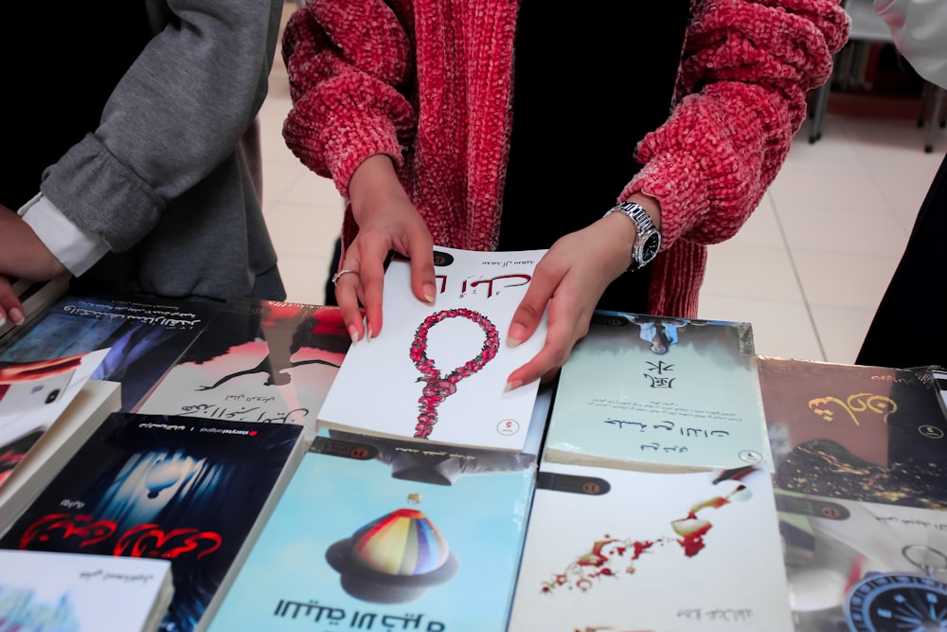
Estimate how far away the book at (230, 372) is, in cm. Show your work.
Edges: (137, 411), (338, 311)
Physical size ~ 22.8 cm
Size in the image = sqrt((338 - 137)**2 + (411 - 311)**2) = 225 px
Focal length ~ 790 px
Depth = focal length * physical size / size in the image = 790 * 22.8 / 225 = 80.1 cm
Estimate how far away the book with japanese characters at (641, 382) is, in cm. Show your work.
Edges: (542, 453), (770, 451)
Physical size ~ 21.5 cm
Size in the image = sqrt((770 - 542)**2 + (453 - 451)**2) = 228 px
Depth = focal length * physical size / size in the image = 790 * 21.5 / 228 = 74.5 cm
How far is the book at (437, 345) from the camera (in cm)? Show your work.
Edges: (329, 389), (539, 389)
Physical size ~ 20.4 cm
Size in the image = 539 - 329 = 210 px
Depth = focal length * physical size / size in the image = 790 * 20.4 / 210 = 76.7 cm
